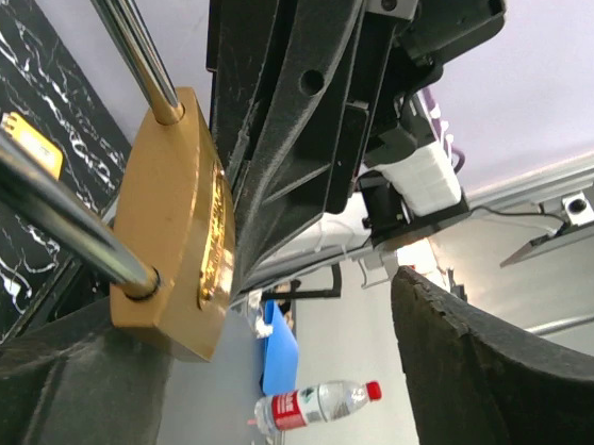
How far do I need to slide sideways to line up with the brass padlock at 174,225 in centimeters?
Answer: left 2.2
